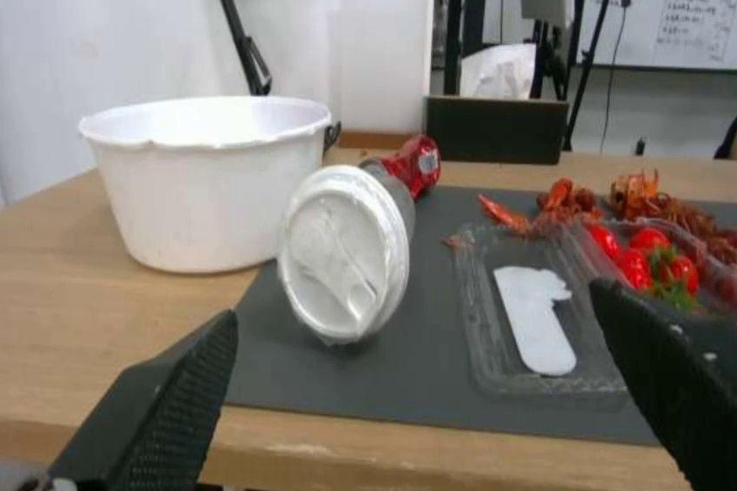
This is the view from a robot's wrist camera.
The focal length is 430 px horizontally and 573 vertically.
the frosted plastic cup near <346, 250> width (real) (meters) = 0.08
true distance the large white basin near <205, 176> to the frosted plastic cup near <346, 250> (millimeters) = 142
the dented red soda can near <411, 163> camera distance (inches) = 20
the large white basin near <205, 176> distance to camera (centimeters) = 33
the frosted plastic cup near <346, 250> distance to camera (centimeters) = 26
